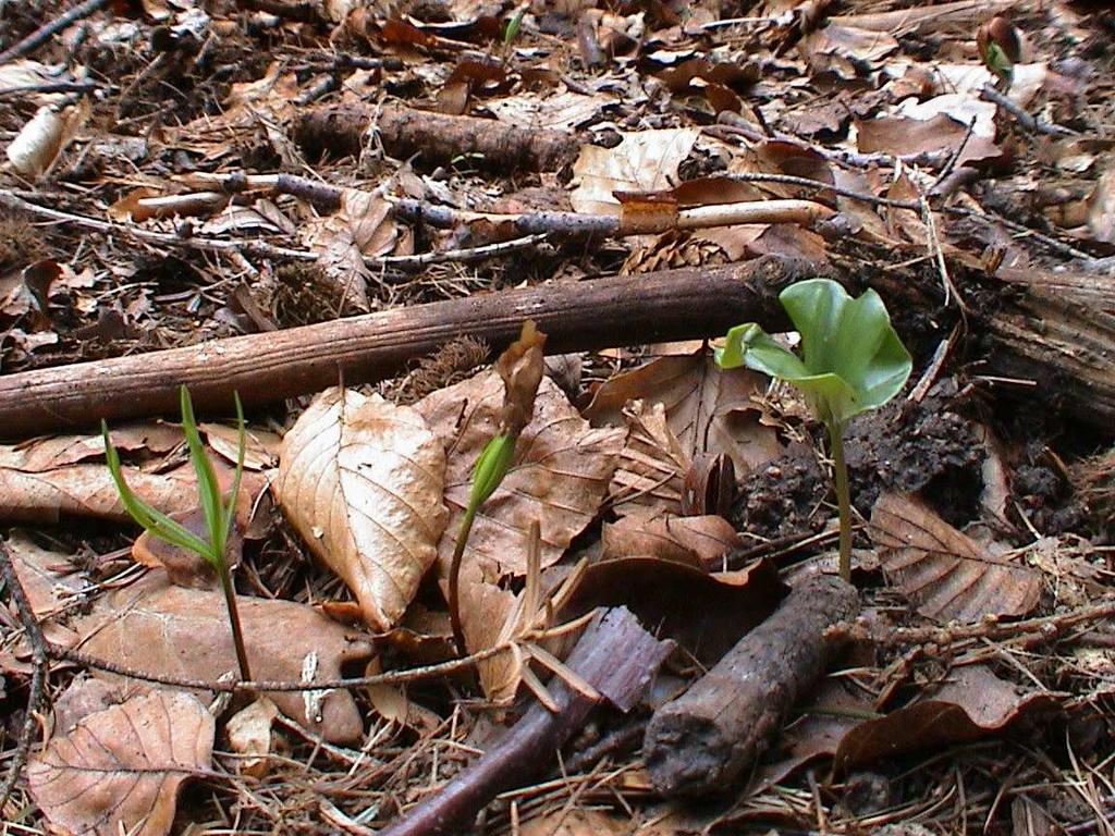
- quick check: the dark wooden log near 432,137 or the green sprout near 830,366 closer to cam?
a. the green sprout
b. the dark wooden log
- a
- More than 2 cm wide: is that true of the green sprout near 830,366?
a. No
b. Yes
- b
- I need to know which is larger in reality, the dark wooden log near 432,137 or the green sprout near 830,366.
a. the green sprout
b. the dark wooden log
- b
